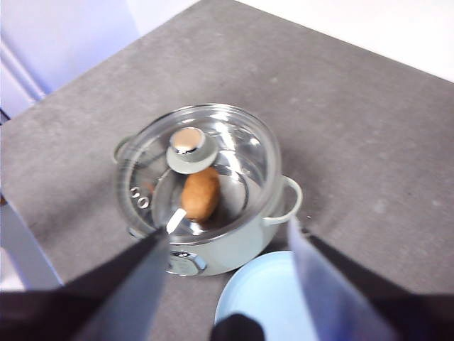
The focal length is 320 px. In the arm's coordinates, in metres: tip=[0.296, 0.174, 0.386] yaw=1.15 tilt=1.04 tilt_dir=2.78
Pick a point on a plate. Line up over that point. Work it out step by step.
Plate: pixel (264, 293)
Spot straight below the gripper: below the image
Offset right in the image ≈ 0.018 m
Offset up in the image ≈ 0.085 m
Image right, in the arm's axes = (cos(yaw), sin(yaw)) = (cos(1.15), sin(1.15)) = (0.408, 0.913)
Image up, in the arm's axes = (-sin(yaw), cos(yaw)) = (-0.913, 0.408)
Move = offset right × image right + offset up × image up = 0.018 × (0.408, 0.913) + 0.085 × (-0.913, 0.408) = (-0.070, 0.051) m
New position = tip + move = (0.296, 0.174) + (-0.070, 0.051) = (0.226, 0.225) m
Distance to move = √((-0.070)² + 0.051²) = 0.087 m
Already lined up (within 0.02 m)? 0.087 ≥ 0.02, so no
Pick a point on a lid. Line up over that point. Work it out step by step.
Lid: pixel (196, 138)
Spot straight below the gripper: below the image
Offset right in the image ≈ -0.061 m
Offset up in the image ≈ 0.217 m
Image right, in the arm's axes = (cos(yaw), sin(yaw)) = (cos(1.15), sin(1.15)) = (0.408, 0.913)
Image up, in the arm's axes = (-sin(yaw), cos(yaw)) = (-0.913, 0.408)
Move = offset right × image right + offset up × image up = -0.061 × (0.408, 0.913) + 0.217 × (-0.913, 0.408) = (-0.223, 0.033) m
New position = tip + move = (0.296, 0.174) + (-0.223, 0.033) = (0.073, 0.207) m
Distance to move = √((-0.223)² + 0.033²) = 0.225 m
Already lined up (within 0.02 m)? 0.225 ≥ 0.02, so no
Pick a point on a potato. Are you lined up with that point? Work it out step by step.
Potato: pixel (201, 193)
Spot straight below the gripper: below the image
Offset right in the image ≈ -0.067 m
Offset up in the image ≈ 0.194 m
Image right, in the arm's axes = (cos(yaw), sin(yaw)) = (cos(1.15), sin(1.15)) = (0.408, 0.913)
Image up, in the arm's axes = (-sin(yaw), cos(yaw)) = (-0.913, 0.408)
Move = offset right × image right + offset up × image up = -0.067 × (0.408, 0.913) + 0.194 × (-0.913, 0.408) = (-0.204, 0.018) m
New position = tip + move = (0.296, 0.174) + (-0.204, 0.018) = (0.092, 0.192) m
Distance to move = √((-0.204)² + 0.018²) = 0.205 m
Lined up (within 0.02 m)? 0.205 ≥ 0.02, so no
